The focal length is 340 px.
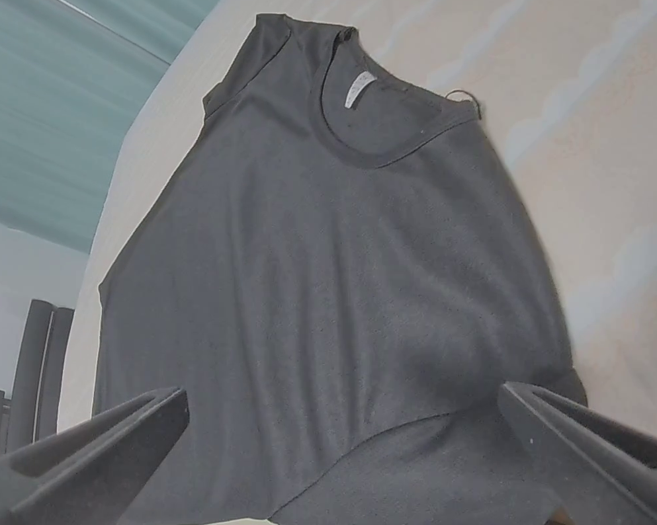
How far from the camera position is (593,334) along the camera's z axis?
10.7cm

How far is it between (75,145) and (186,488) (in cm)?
211.8

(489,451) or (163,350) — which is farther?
(163,350)

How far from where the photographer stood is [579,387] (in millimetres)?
105

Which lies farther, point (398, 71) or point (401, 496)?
point (398, 71)

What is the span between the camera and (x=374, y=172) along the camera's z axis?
20.1 centimetres

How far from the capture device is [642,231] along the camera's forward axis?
0.331ft

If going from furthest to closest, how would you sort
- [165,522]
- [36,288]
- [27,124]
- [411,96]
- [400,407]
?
[36,288]
[27,124]
[165,522]
[411,96]
[400,407]

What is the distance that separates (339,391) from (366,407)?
1.8 cm

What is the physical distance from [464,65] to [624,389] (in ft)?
0.62

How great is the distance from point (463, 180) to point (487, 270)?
0.154 feet

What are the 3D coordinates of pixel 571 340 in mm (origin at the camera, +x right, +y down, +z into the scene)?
(91, 32, 113)

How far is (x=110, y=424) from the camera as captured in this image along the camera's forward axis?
0.225 ft

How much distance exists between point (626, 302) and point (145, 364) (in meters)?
0.42

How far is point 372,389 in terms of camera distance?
15.8 cm

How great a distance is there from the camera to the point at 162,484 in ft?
0.88

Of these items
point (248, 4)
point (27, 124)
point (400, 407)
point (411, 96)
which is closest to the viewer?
point (400, 407)

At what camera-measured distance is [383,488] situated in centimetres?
13.7

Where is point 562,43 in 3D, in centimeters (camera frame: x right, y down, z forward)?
(12.6, -11.3, 13.7)

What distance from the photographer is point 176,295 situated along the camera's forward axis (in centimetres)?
35.1

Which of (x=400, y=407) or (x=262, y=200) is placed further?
(x=262, y=200)

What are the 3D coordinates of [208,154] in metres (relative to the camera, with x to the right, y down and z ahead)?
(-0.154, -0.135, 0.408)

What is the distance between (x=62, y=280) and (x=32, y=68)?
1446 mm
